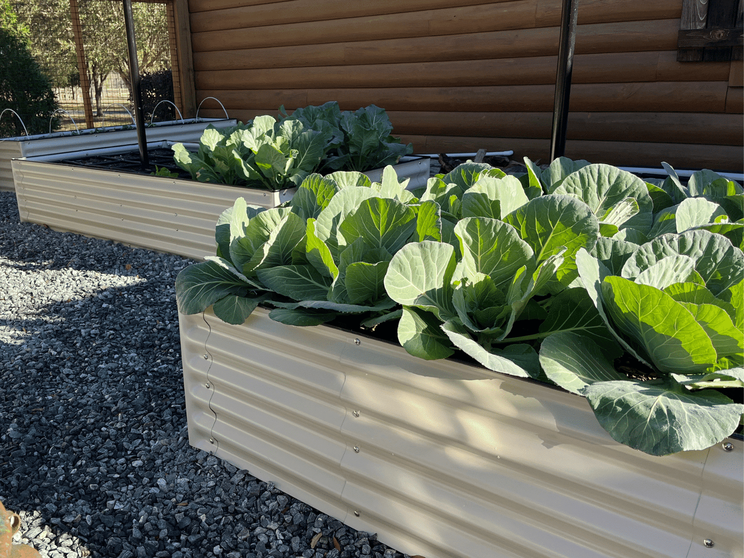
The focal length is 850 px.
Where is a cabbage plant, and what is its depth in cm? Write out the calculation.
Position in the image: (310, 251)
Edges: (178, 296), (435, 209)
Size in pixels = √((435 - 178)² + (296 - 209)²) = 271 px
Actual size ≈ 53.8 cm
Distance from the camera = focal length × actual size / size in pixels = 850 × 53.8 / 271 = 168.7 cm
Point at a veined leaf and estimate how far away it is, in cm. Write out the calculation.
Position in the image: (593, 290)
Edges: (578, 250), (645, 364)
Size in pixels = √((645 - 578)² + (364 - 250)²) = 132 px
Actual size ≈ 23.0 cm
Distance from the camera = focal length × actual size / size in pixels = 850 × 23.0 / 132 = 148.1 cm
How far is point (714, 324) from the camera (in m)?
1.412
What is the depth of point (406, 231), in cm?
163.3
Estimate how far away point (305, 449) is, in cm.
166.6
